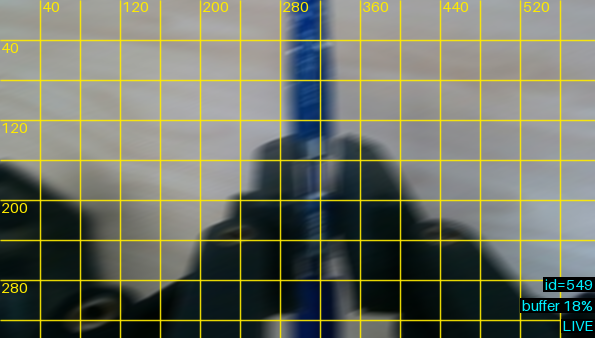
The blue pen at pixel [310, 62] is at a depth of 112 millimetres.
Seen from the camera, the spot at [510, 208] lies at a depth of 160 millimetres.
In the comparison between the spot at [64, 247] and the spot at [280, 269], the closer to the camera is the spot at [280, 269].
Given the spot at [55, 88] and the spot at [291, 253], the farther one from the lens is the spot at [55, 88].
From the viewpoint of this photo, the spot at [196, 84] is 217 millimetres away.
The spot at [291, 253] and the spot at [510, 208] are 115 millimetres apart.
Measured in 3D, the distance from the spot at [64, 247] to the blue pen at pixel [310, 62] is 124 millimetres.
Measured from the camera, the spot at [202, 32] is 232 millimetres away.
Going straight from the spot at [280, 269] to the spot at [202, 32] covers 190 millimetres.
